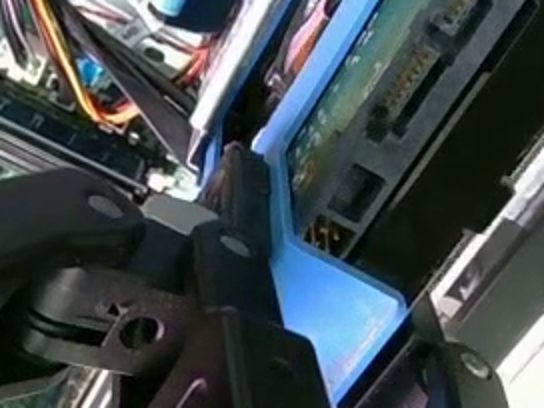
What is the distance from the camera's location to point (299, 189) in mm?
152

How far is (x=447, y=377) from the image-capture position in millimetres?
119

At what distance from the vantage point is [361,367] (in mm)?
134

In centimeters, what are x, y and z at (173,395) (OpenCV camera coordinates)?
(-1.2, 2.4, 9.6)

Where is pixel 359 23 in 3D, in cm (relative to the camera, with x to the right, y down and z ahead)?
(1.6, -3.3, 15.0)

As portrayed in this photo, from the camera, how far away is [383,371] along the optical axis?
0.433ft

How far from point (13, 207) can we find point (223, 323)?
0.099 feet

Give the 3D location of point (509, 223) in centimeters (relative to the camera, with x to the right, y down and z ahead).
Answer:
(6.1, 0.5, 20.7)

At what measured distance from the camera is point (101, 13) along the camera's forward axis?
34.0 cm

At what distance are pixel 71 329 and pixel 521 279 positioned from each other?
13.9 centimetres

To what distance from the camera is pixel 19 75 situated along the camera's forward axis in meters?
0.322

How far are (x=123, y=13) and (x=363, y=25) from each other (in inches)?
8.46

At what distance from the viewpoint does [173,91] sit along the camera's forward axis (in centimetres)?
28.9

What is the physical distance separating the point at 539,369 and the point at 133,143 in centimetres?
25.5

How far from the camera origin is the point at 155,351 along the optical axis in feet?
0.353

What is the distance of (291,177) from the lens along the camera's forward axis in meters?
0.157

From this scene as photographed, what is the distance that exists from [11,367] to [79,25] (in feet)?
0.673
